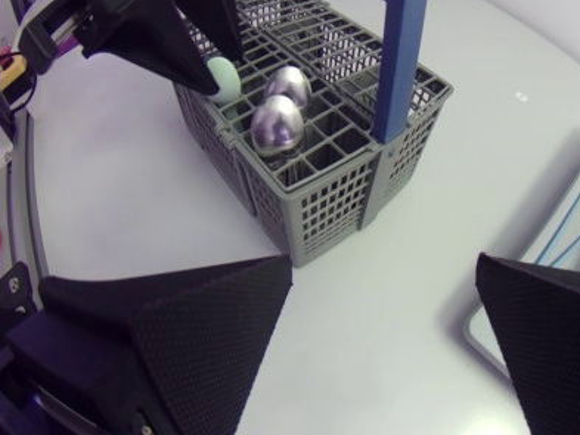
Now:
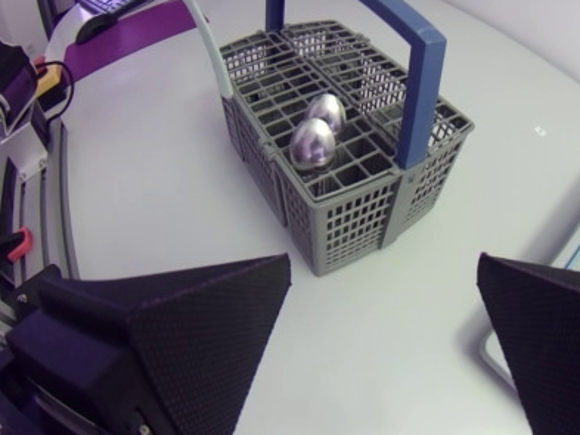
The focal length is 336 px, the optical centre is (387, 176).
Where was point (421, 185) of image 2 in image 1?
[399, 157]
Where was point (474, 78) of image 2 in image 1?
[450, 42]
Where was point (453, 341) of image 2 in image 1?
[435, 322]
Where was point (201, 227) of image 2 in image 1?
[167, 214]
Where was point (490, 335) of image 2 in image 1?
[474, 317]
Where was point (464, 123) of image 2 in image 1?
[441, 86]
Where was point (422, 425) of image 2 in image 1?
[410, 413]
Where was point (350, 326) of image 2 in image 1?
[327, 312]
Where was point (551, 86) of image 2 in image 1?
[531, 49]
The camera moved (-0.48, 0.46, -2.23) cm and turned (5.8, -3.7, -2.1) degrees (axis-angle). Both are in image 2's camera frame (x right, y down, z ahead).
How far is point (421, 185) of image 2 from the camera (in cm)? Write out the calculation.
Match in image 1: (399, 157)
Lens distortion: small
Without the rotation = (399, 157) rotated by (-5.8, 3.7, 2.1) degrees = (421, 192)
Disparity in y = 192 − 185 = 7 px, too small to triangulate
Estimated depth ≈ 26.2 cm
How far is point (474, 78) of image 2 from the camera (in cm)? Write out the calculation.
Match in image 1: (450, 42)
Lens distortion: too large to triangulate
Estimated depth ≈ 54.2 cm
